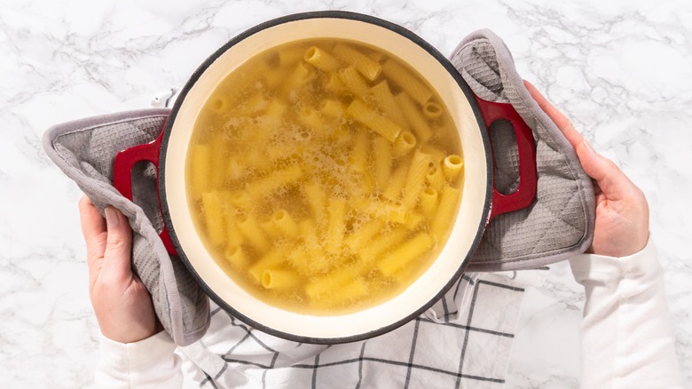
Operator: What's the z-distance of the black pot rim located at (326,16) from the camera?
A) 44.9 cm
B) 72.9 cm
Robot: B)
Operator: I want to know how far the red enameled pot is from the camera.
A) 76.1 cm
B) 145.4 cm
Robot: A)
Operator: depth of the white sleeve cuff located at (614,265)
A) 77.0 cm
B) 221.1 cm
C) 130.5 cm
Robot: A)
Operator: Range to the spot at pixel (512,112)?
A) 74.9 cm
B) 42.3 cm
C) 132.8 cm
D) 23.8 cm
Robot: A)
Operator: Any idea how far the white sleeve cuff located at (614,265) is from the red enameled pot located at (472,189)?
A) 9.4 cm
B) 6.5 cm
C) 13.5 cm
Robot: C)
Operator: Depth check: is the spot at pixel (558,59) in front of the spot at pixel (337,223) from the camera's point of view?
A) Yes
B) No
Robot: B)
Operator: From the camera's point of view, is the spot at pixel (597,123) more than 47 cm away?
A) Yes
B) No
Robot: A)
